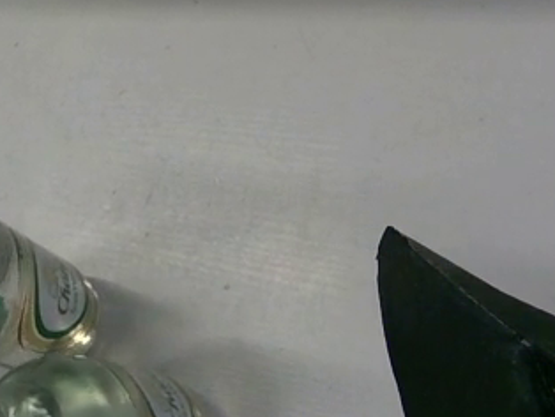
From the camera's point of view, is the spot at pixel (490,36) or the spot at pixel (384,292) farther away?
the spot at pixel (490,36)
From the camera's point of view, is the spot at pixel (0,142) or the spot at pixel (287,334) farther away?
the spot at pixel (0,142)
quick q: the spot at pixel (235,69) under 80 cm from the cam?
yes
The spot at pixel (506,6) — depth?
38.7 cm
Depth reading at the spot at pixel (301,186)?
39.0 cm
